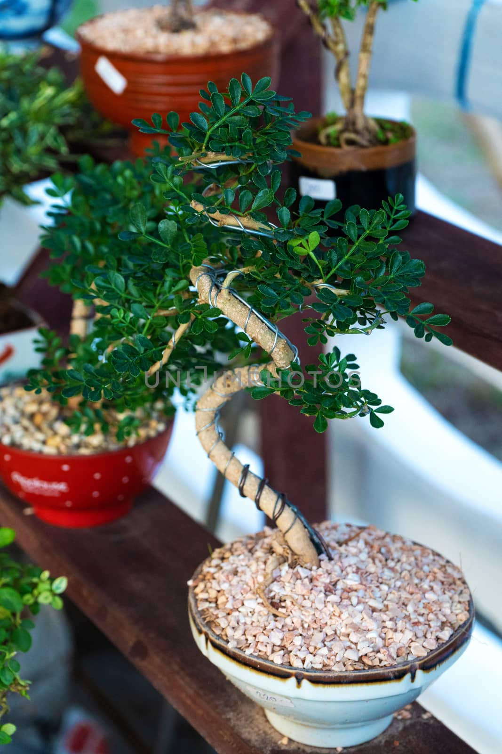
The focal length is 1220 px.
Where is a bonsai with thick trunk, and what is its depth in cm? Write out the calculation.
Location: (234, 285)
Edge pixels: (159, 115), (324, 549)
Apparent size = sqrt((324 - 159)^2 + (549 - 115)^2) = 464 px
Physical size: about 26.9 cm
Depth = focal length * physical size / apparent size = 1220 * 26.9 / 464 = 70.7 cm
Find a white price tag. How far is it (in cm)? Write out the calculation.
Location: (268, 697)
Edge pixels: (246, 688), (293, 706)
Apparent size = sqrt((293 - 246)^2 + (706 - 688)^2) = 50 px
Physical size: about 3.0 cm
Depth = focal length * physical size / apparent size = 1220 * 3.0 / 50 = 73.2 cm
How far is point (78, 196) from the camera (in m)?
0.939
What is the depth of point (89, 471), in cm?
95.4
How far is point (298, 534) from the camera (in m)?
0.763
